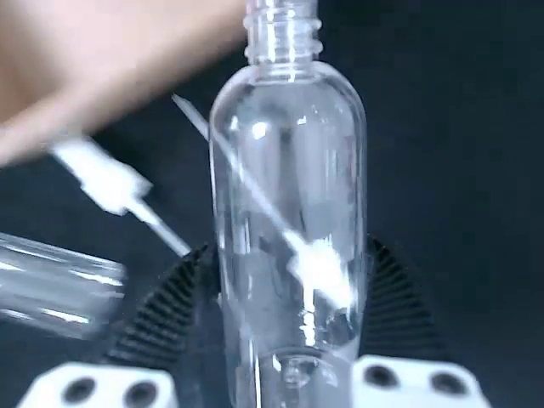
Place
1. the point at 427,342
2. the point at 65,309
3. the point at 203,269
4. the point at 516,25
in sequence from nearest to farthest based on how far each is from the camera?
the point at 427,342 → the point at 203,269 → the point at 516,25 → the point at 65,309

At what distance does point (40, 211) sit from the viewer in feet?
0.678

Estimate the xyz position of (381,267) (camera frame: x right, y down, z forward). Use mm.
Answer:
(33, 20, 112)

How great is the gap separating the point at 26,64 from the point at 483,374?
0.299 metres

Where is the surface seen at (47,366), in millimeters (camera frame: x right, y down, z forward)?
(-132, 101, 232)

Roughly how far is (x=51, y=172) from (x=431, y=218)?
0.657ft

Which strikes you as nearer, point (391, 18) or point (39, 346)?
point (391, 18)

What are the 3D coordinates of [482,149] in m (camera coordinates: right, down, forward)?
(0.108, -0.025, 0.194)

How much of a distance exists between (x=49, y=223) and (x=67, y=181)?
0.026 m

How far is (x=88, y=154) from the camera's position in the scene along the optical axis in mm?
194

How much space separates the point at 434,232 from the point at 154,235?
0.150 meters

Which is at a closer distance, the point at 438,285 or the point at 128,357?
the point at 128,357

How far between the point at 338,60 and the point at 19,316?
224 mm

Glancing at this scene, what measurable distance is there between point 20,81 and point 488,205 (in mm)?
245

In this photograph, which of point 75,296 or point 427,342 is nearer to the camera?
point 427,342

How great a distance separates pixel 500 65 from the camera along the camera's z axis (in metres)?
0.185

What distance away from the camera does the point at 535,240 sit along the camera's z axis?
20.4cm

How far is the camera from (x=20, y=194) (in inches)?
8.05

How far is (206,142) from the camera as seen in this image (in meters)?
0.198

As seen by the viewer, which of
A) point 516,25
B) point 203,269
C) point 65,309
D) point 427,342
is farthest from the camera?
point 65,309

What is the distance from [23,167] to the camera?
0.202 meters

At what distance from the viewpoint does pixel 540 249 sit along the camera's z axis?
206mm

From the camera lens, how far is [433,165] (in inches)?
7.77
